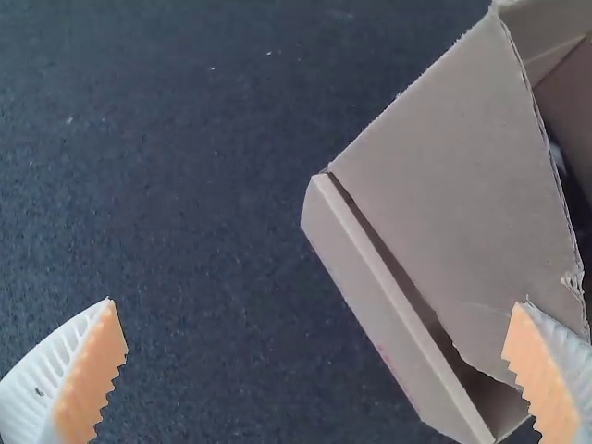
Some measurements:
- What's the camera depth reading for the point at (252, 146)? Tell me briefly.
- I'd estimate 27.8 cm.
- Is the point at (82, 384) more than 6 cm from where the picture was taken?
- yes
- Let me check the distance from the point at (202, 352) to the point at (400, 49). Tell me briefly.
- My estimate is 21.6 cm.
- Which one is less deep in the scene, the point at (284, 325) or the point at (400, 49)? Tell me briefly.
- the point at (284, 325)
